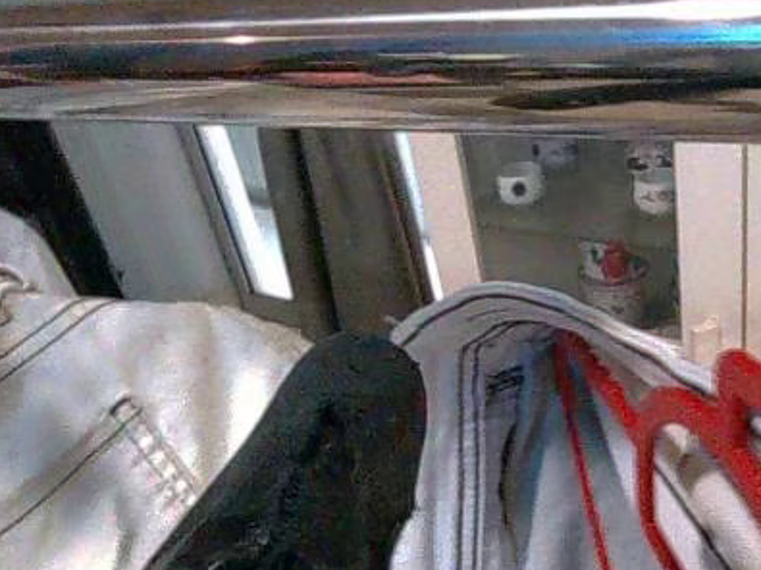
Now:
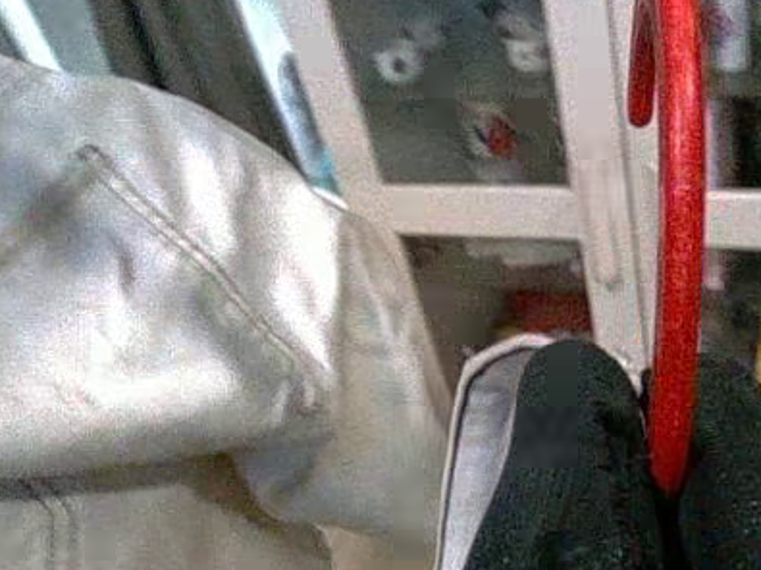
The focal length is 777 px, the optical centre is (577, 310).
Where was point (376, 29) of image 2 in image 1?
[503, 149]
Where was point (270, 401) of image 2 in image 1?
out of view
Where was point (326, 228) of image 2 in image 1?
hidden
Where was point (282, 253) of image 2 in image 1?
hidden
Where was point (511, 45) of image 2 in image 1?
[639, 183]
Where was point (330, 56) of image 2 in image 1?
[452, 176]
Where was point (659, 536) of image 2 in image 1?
on the gripper
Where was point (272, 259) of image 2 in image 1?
hidden
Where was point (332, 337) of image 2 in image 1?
out of view
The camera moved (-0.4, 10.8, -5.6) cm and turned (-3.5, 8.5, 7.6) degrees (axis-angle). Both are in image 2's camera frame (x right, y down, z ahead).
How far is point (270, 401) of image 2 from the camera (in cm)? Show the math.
In image 1: out of view, so can't triangulate
Depth by eye ≈ 34.0 cm
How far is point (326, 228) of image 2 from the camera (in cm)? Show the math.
In image 1: hidden, so can't triangulate
Depth by eye ≈ 40.1 cm
